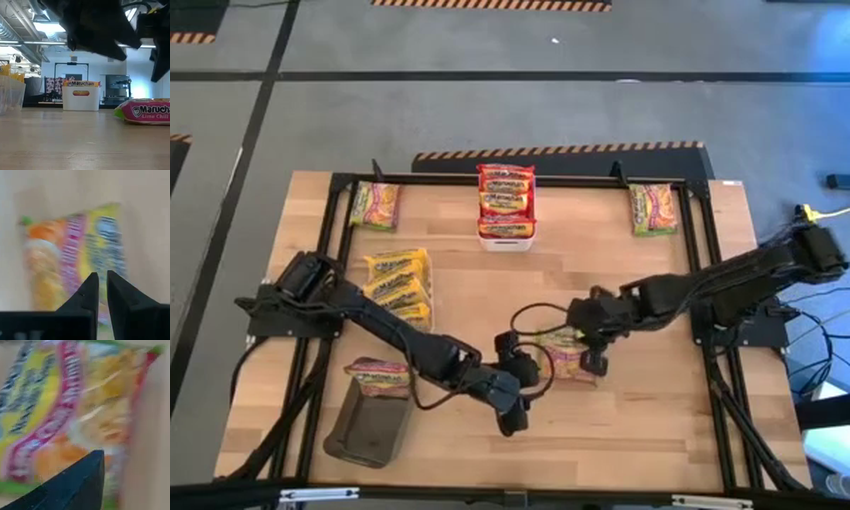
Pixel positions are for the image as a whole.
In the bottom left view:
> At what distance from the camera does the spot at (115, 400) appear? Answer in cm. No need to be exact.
Roughly 20cm.
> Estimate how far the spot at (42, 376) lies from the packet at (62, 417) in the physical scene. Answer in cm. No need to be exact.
Roughly 4cm in a straight line.
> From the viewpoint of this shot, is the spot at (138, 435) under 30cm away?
Yes.
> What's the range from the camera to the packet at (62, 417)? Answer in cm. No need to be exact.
That's 20cm.
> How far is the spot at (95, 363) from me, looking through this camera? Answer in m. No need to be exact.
It's about 0.22m away.
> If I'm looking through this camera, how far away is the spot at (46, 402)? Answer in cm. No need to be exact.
Around 21cm.
